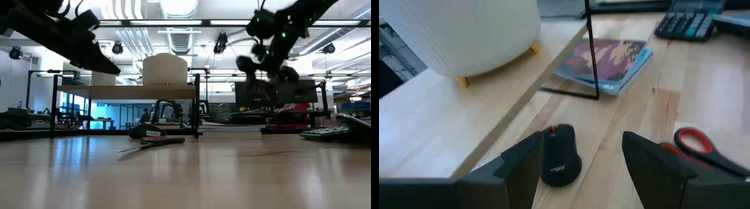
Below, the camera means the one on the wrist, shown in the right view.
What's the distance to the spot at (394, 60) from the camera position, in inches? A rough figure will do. It's about 78 in away.
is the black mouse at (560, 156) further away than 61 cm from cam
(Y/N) N
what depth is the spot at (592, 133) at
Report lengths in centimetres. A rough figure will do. It's 31 cm away.
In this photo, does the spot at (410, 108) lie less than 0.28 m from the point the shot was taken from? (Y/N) Y
